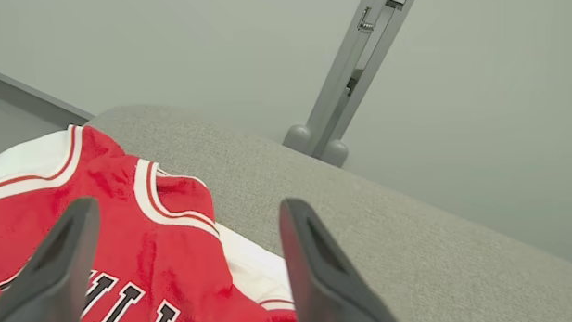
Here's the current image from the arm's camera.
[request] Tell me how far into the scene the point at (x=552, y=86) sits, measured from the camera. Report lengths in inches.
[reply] Depth: 27.3 inches.
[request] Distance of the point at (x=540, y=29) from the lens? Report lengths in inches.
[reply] About 26.1 inches.
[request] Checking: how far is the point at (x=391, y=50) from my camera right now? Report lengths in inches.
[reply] It's about 27.8 inches away.
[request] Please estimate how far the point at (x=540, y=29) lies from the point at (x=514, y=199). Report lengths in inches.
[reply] Best guess: 10.0 inches.
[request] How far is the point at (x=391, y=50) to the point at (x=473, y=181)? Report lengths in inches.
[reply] Somewhere around 9.6 inches.
